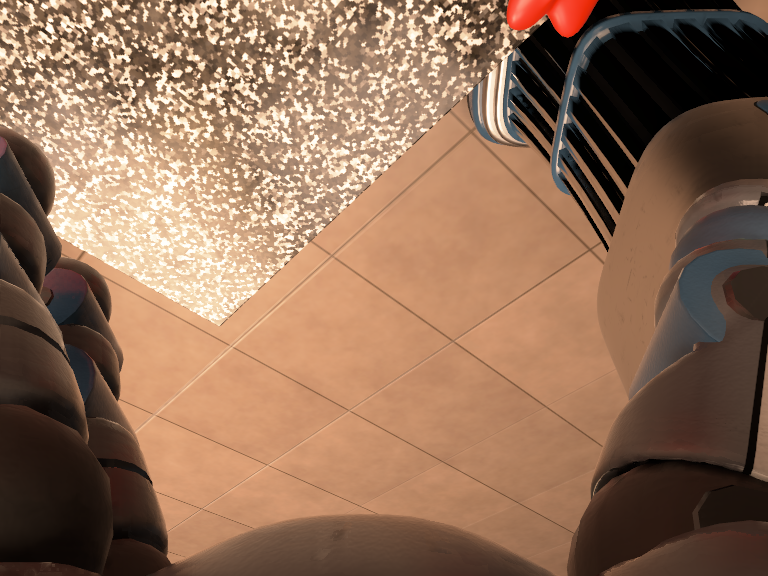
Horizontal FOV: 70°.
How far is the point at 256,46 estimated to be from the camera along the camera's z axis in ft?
1.580

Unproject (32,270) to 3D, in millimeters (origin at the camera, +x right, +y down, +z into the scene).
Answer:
(-53, -3, 83)

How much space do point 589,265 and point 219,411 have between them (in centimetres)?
161.5

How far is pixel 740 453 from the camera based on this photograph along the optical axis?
0.057 meters

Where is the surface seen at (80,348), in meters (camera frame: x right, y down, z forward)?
(-0.055, 0.011, 0.099)

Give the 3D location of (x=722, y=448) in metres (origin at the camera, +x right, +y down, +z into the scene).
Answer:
(0.036, 0.017, 0.058)

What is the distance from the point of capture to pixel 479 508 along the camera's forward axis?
9.671 feet

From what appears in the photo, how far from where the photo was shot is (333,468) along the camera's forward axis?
267.0cm

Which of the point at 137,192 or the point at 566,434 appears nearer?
the point at 137,192

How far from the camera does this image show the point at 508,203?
65.81 inches

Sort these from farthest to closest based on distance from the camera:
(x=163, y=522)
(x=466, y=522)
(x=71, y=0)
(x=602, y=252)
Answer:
1. (x=466, y=522)
2. (x=602, y=252)
3. (x=71, y=0)
4. (x=163, y=522)

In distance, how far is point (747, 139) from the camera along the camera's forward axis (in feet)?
1.598

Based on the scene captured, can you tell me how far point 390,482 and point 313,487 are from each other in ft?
1.298

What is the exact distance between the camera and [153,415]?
2374mm

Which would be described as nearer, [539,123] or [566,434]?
[539,123]

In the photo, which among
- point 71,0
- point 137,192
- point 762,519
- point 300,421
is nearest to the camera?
point 762,519

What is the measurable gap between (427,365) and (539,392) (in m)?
0.510

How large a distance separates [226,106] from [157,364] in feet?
6.096

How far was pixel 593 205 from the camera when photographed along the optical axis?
823mm

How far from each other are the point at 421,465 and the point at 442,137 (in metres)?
1.711

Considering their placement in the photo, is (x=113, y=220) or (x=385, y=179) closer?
(x=113, y=220)

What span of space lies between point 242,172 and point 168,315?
1.563 m

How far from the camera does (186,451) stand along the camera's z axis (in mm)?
2562
